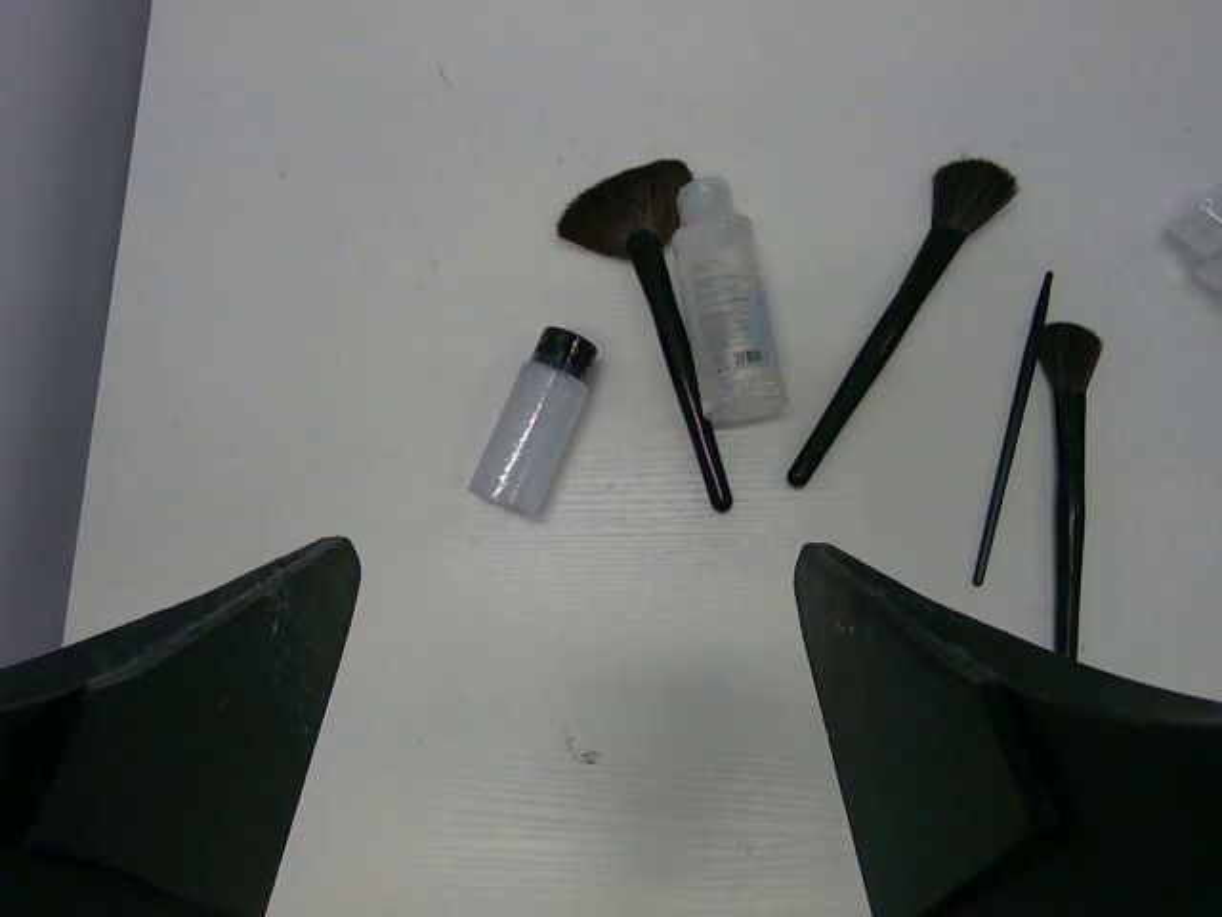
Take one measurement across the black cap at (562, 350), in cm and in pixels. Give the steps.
Physical size ≈ 2.7 cm
Edges: (538, 340), (591, 362)
Size in pixels = sqrt((591 - 538)^2 + (362 - 340)^2) = 57 px
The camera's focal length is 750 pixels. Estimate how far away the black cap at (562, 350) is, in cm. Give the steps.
Depth = focal length * physical size / size in pixels = 750 * 2.7 / 57 = 35.5 cm
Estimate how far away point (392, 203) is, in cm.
41.5
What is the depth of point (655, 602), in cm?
35.9
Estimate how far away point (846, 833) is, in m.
0.33
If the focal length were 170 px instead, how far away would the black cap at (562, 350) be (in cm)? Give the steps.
Depth = focal length * physical size / size in pixels = 170 * 2.7 / 57 = 8.1 cm
